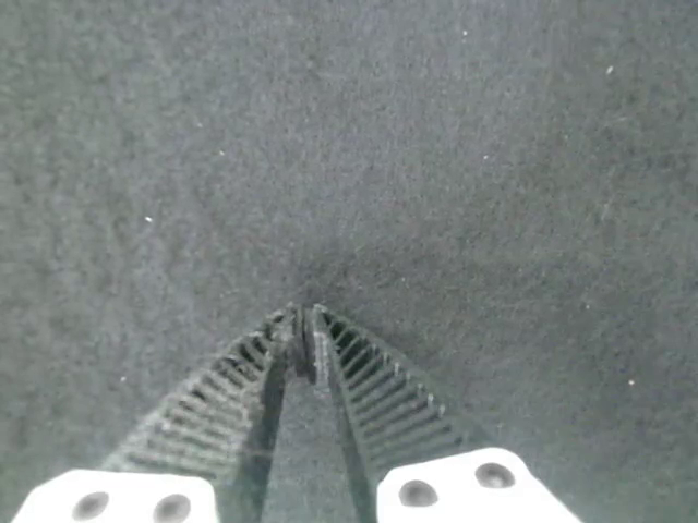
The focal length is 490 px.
### From the camera, how far is the surface at (x=82, y=441)?
about 0.133 m

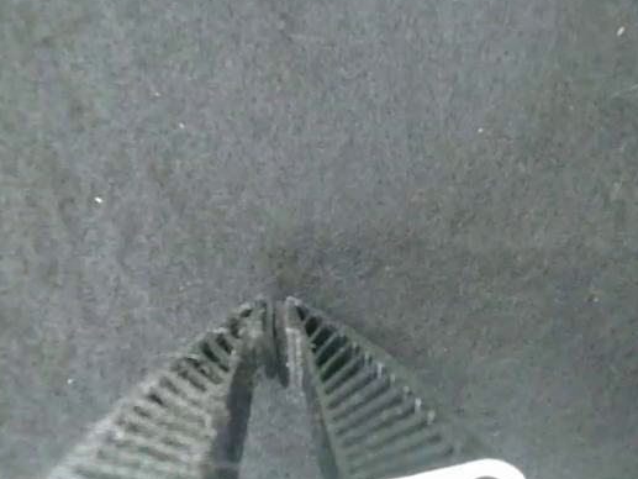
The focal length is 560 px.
### From the camera, how far is the surface at (x=301, y=48)?
about 0.120 m

